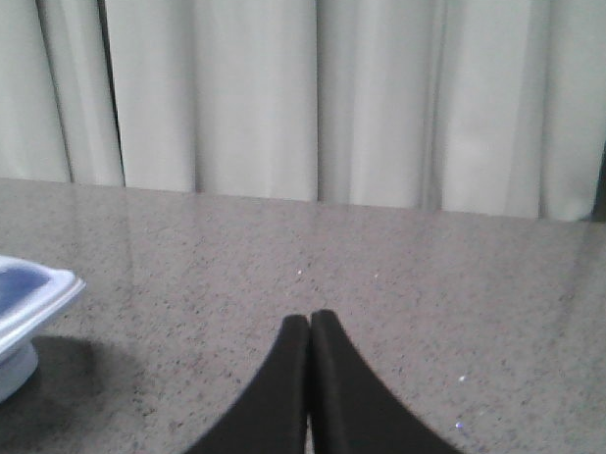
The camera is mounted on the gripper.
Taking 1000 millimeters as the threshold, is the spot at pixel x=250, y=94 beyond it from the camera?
no
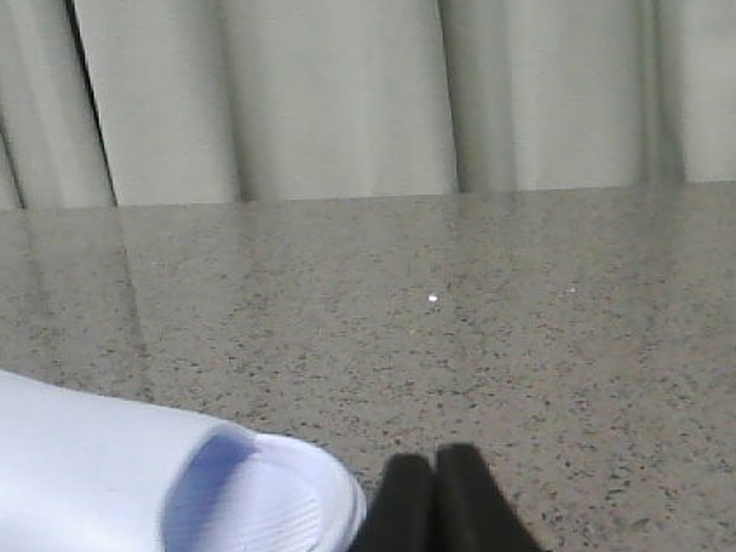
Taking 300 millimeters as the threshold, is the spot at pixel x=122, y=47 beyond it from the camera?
yes
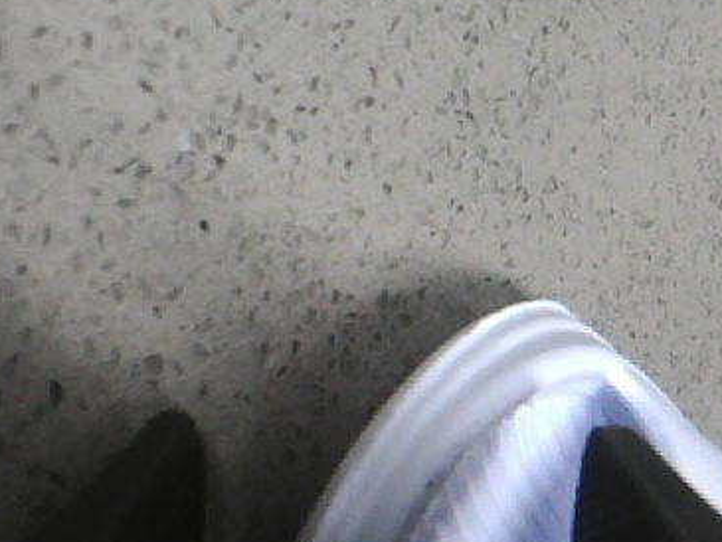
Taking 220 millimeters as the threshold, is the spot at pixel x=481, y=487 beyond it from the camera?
no
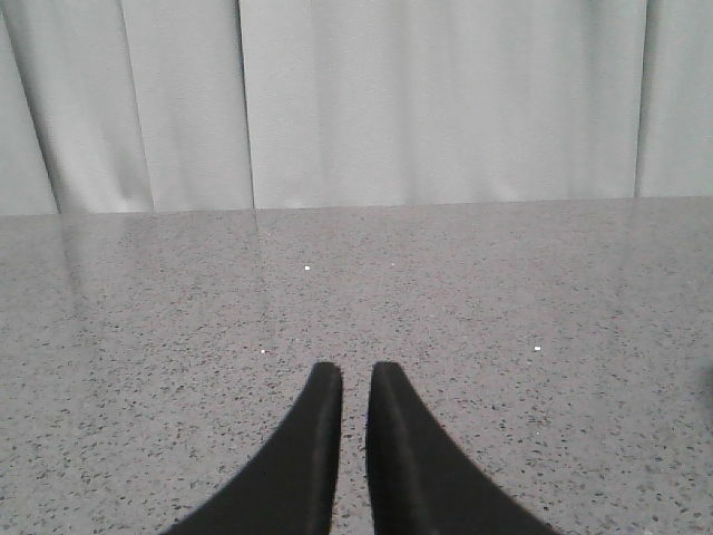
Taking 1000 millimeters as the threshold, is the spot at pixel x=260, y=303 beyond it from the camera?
no
